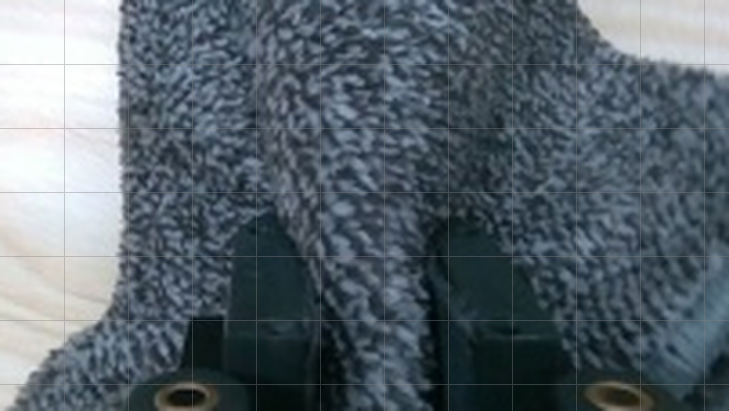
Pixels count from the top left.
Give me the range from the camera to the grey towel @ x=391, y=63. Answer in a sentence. The grey towel @ x=391, y=63 sits about 9.2 centimetres away.
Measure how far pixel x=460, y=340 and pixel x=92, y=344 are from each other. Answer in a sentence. It's about 4.1 centimetres.
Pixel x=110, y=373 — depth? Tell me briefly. Depth: 8.3 centimetres.
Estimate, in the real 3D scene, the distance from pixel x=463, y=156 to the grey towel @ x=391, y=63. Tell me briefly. Somewhere around 1.4 centimetres.
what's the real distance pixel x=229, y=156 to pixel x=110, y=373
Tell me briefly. Roughly 3.0 centimetres in a straight line.
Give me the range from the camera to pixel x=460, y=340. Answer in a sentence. It's about 7.6 centimetres away.
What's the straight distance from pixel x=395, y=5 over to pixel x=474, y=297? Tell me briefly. About 3.8 centimetres apart.
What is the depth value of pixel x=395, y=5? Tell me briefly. About 9.5 centimetres.
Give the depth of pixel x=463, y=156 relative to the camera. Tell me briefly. About 9.2 centimetres from the camera.
